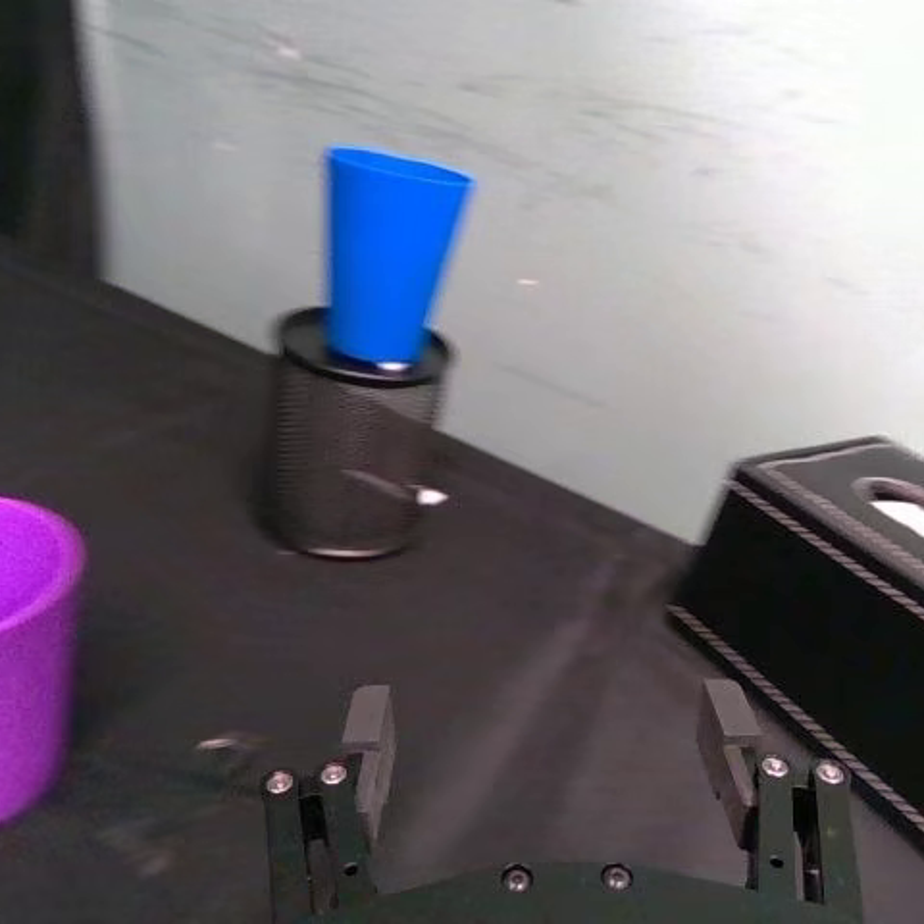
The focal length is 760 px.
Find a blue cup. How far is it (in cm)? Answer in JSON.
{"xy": [397, 206], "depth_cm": 29.8}
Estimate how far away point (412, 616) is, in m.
0.341
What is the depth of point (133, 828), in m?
0.228
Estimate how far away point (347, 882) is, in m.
0.123
